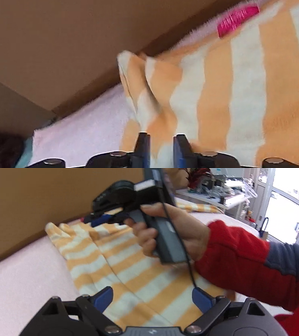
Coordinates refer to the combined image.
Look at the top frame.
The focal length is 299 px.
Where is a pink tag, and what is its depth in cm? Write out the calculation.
Position in the image: (237, 20)
Opposite edges: (216, 31), (256, 3)
Span in pixels = sqrt((256 - 216)**2 + (31 - 3)**2) = 49 px
True span ~ 4.4 cm
Distance from the camera = focal length * true span / span in pixels = 299 * 4.4 / 49 = 26.8 cm
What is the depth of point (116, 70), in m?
0.388
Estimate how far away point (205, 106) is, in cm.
20.9
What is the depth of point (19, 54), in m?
0.396
